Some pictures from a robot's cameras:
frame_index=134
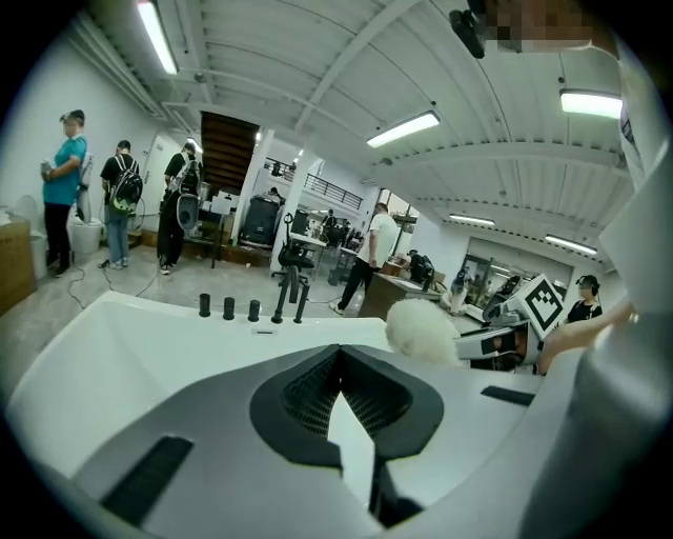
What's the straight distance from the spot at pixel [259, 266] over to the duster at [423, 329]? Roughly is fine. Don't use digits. Three hundred eight centimetres.
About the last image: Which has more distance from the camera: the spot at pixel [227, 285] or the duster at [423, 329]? The spot at pixel [227, 285].
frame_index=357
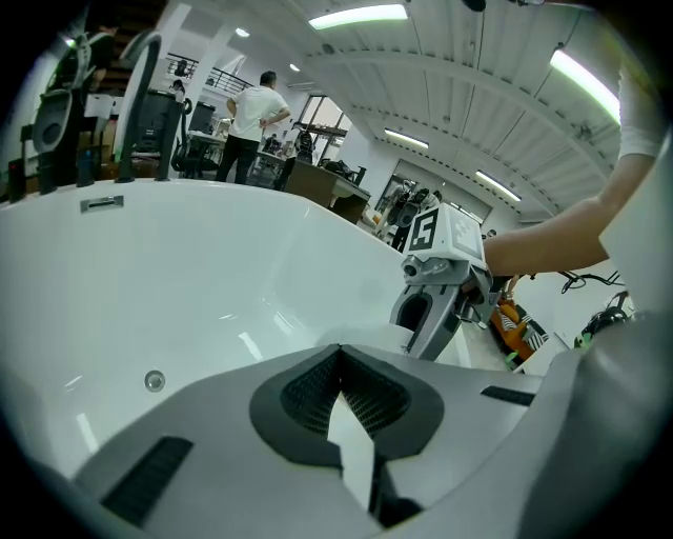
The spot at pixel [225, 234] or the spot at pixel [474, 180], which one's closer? The spot at pixel [225, 234].
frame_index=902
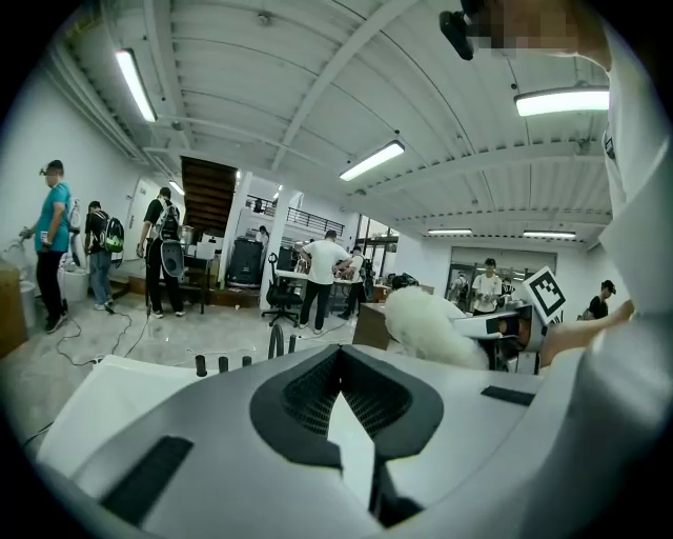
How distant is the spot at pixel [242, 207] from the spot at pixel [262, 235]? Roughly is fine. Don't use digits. One hundred one centimetres.
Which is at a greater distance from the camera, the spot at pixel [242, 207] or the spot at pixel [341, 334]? The spot at pixel [242, 207].
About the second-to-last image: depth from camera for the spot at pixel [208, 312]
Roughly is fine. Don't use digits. Forty-six centimetres.
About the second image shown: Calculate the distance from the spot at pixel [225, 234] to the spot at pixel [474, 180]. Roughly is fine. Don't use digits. Five hundred eighty-three centimetres.
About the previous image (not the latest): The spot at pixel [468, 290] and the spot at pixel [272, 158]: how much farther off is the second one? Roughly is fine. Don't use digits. Two hundred twenty-four centimetres.
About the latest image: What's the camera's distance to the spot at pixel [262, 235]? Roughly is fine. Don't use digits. Three hundred seventy-four centimetres.
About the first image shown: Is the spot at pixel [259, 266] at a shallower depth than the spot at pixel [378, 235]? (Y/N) N.
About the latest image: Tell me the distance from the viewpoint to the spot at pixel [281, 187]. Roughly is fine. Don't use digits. Two hundred eighty-three centimetres.
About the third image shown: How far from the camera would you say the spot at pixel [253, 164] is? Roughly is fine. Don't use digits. Two hundred thirty-seven centimetres.
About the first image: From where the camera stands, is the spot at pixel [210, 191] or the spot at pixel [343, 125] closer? The spot at pixel [343, 125].
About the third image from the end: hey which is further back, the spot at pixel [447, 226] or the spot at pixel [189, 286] The spot at pixel [447, 226].
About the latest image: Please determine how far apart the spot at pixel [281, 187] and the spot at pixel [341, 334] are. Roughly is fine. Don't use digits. Two hundred ninety-one centimetres.
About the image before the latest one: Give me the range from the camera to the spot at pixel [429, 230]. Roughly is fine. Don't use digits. Eighteen centimetres.
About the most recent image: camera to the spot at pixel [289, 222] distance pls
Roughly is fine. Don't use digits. Five hundred sixty centimetres.
